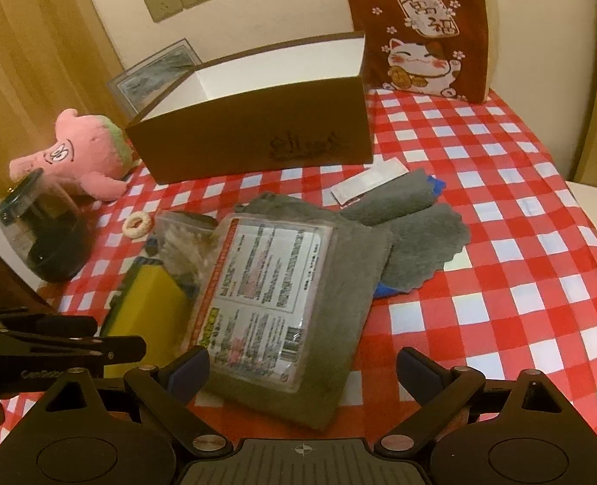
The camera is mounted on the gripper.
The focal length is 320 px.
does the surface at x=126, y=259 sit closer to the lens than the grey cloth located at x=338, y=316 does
No
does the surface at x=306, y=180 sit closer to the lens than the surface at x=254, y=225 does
No
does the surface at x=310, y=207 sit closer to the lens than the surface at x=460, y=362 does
No
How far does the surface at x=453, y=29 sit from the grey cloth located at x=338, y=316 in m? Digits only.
0.442
